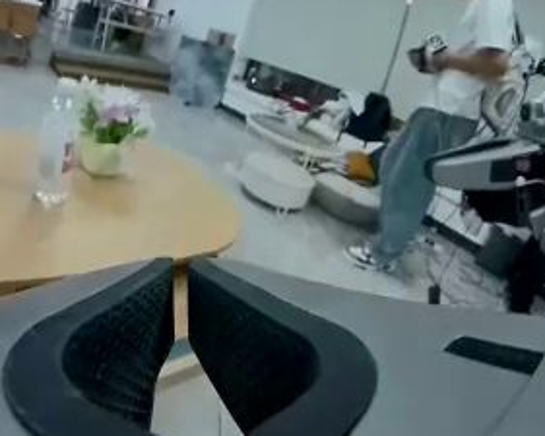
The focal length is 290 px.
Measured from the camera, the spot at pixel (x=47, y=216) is 1.3 feet away.
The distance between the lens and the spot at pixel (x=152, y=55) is 12.9 feet.
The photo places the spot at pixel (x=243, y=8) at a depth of 9.6 feet.
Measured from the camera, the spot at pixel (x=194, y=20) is 11.0 feet away.
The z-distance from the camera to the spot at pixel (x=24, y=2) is 5.4 feet.
